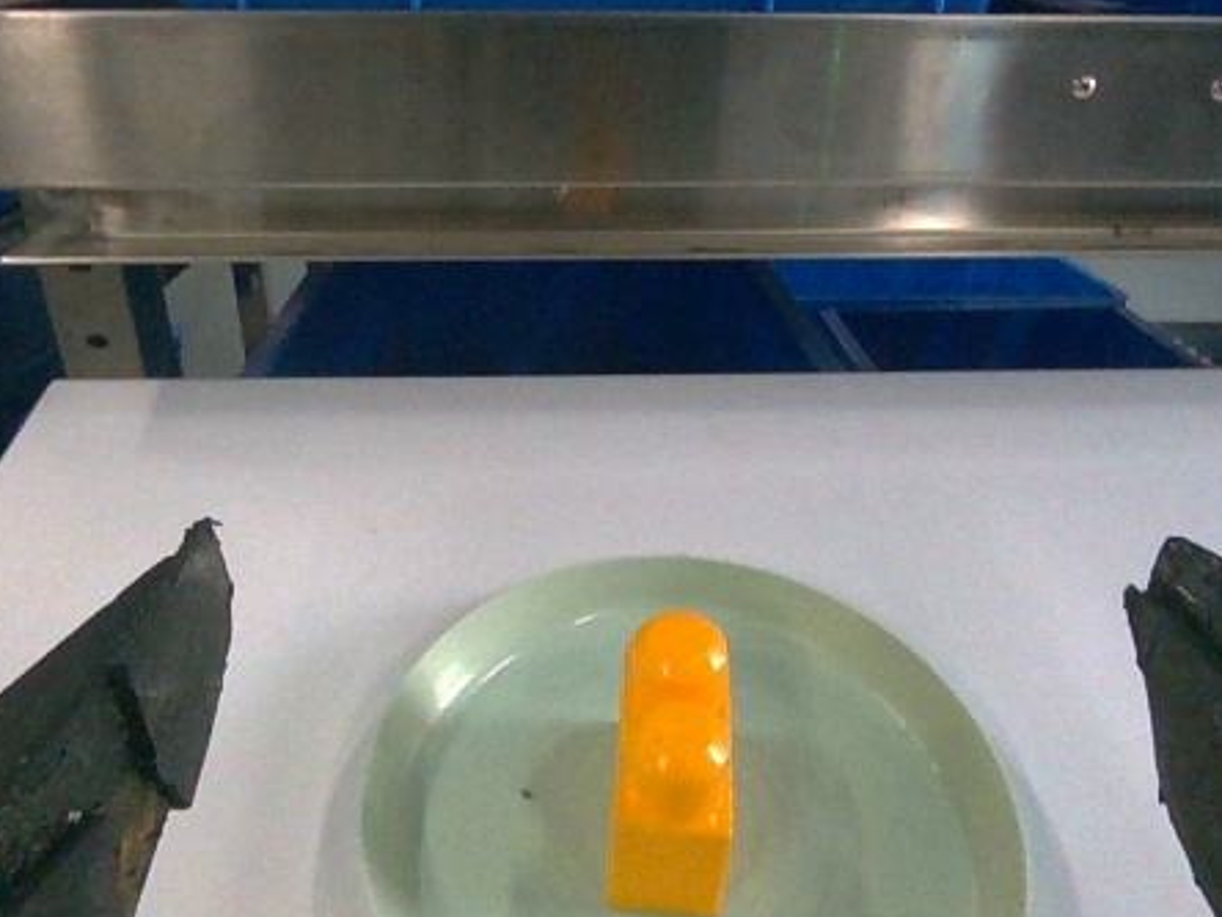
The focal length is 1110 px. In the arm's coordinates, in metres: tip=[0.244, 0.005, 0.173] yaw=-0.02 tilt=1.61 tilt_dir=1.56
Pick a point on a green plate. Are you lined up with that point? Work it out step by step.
Green plate: at (912, 874)
Where the gripper would land, going straight down: below the picture
Offset right in the picture ≈ 0.085 m
Offset up in the picture ≈ 0.122 m
Picture right, in the arm's axes = (cos(yaw), sin(yaw)) = (cos(-0.02), sin(-0.02)) = (1.000, -0.020)
Picture up, in the arm's axes = (-sin(yaw), cos(yaw)) = (0.020, 1.000)
Move = offset right × picture right + offset up × picture up = 0.085 × (1.000, -0.020) + 0.122 × (0.020, 1.000) = (0.087, 0.120) m
Goal = tip + move = (0.244, 0.005) + (0.087, 0.120) = (0.331, 0.125) m
Distance to move = √(0.087² + 0.120²) = 0.148 m
Lined up (within 0.02 m)? 0.148 ≥ 0.02, so no
